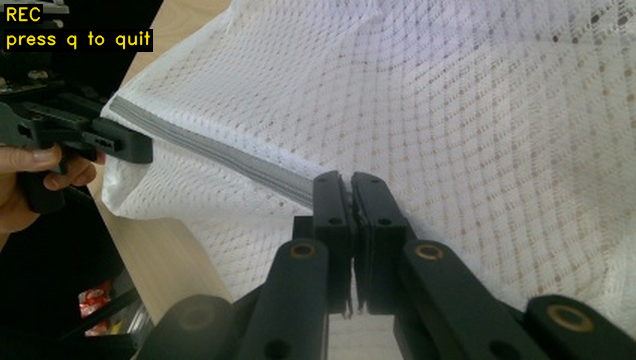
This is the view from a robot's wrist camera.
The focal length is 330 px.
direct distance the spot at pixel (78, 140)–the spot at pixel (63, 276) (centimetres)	141.0
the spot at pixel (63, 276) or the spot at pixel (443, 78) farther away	spot at pixel (63, 276)
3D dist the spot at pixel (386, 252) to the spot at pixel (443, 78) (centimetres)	11.0
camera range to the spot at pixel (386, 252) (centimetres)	7.3
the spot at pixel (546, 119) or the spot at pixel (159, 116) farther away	spot at pixel (159, 116)
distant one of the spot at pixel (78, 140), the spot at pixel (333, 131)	spot at pixel (78, 140)
